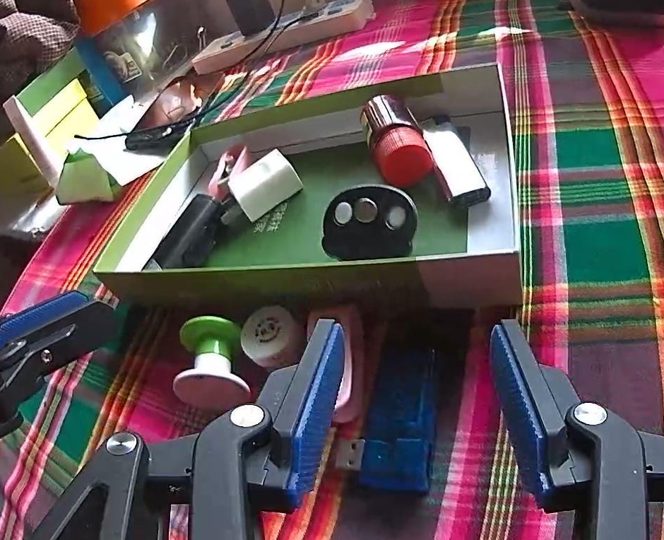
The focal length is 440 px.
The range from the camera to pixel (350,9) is 43.6 centimeters.
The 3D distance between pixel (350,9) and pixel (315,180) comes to 29.1 centimeters.
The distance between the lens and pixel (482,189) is 20.0 centimeters.
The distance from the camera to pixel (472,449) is 14.0 centimeters.
